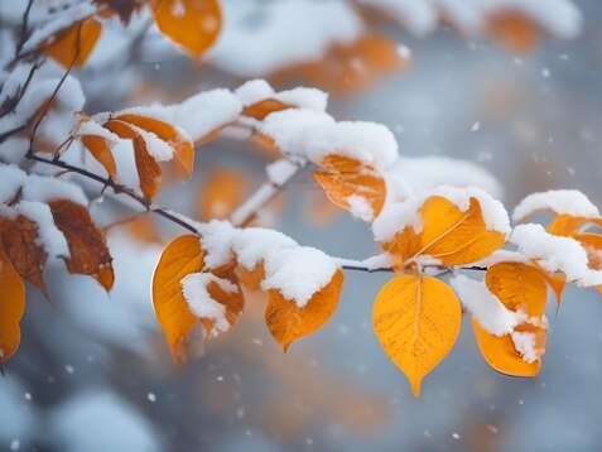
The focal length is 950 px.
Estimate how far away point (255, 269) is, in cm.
44.4
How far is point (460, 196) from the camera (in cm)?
41.1
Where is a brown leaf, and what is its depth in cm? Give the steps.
Location: (83, 243)
Endpoints: (59, 200), (109, 291)
Span in pixels = sqrt((109 - 59)^2 + (291 - 200)^2) = 104 px
Real span: about 5.0 cm
Depth = focal length * real span / span in pixels = 950 * 5.0 / 104 = 45.7 cm
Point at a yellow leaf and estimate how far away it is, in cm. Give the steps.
Location: (172, 291)
Endpoints: (173, 359), (182, 235)
Span in pixels = sqrt((182 - 173)^2 + (359 - 235)^2) = 124 px
Real span: about 5.8 cm
Depth = focal length * real span / span in pixels = 950 * 5.8 / 124 = 44.4 cm
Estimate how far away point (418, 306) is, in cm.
41.6
